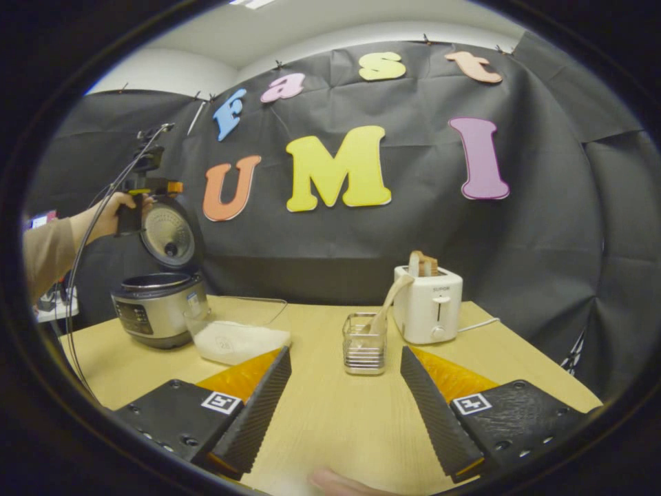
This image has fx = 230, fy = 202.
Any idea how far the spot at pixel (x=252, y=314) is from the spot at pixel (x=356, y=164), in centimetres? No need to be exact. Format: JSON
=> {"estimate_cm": 62}
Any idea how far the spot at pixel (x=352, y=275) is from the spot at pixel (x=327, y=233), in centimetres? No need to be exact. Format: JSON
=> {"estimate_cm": 16}
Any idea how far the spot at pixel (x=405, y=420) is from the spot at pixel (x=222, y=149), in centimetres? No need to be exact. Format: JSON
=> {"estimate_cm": 122}
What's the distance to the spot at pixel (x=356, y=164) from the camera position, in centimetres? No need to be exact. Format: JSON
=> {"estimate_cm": 64}
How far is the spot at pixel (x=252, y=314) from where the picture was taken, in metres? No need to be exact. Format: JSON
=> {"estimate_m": 0.67}
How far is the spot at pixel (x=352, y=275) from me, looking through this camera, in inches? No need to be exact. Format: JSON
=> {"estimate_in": 27}
